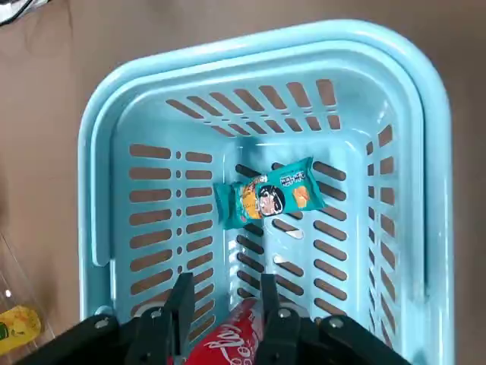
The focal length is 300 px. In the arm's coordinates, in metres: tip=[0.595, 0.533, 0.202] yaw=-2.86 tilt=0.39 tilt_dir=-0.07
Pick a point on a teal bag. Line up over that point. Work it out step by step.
Teal bag: at (287, 189)
Going straight down, the gripper lands at: (299, 233)
Gap right in the image ≈ -0.005 m
Gap up in the image ≈ 0.050 m
Image right, in the arm's axes = (cos(yaw), sin(yaw)) = (cos(-2.86), sin(-2.86)) = (-0.961, -0.278)
Image up, in the arm's axes = (-sin(yaw), cos(yaw)) = (0.278, -0.961)
Move = gap right × image right + gap up × image up = -0.005 × (-0.961, -0.278) + 0.050 × (0.278, -0.961) = (0.019, -0.047) m
New position = tip + move = (0.595, 0.533) + (0.019, -0.047) = (0.614, 0.486) m
Length of the move = √(0.019² + (-0.047)²) = 0.051 m
Lined up before moving (within 0.02 m)? 0.051 ≥ 0.02, so no
